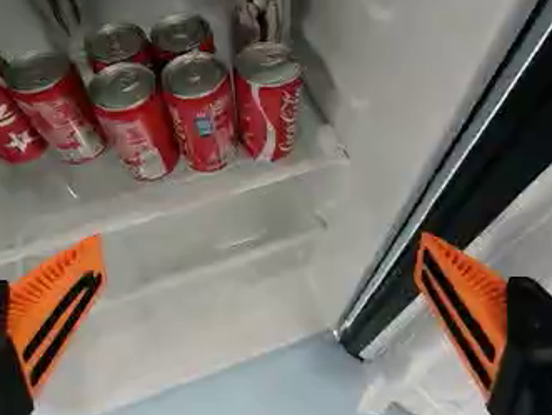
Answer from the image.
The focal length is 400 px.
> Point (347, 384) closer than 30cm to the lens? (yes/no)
No.
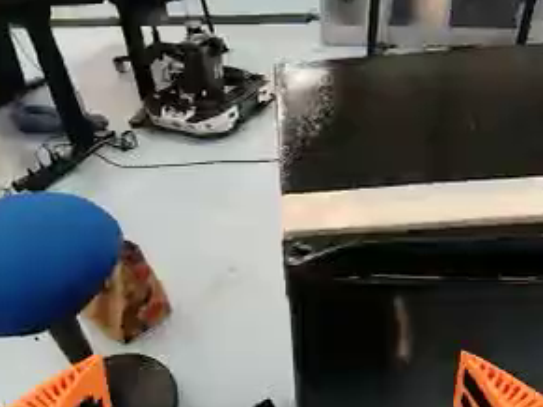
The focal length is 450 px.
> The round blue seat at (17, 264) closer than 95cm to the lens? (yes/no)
Yes.
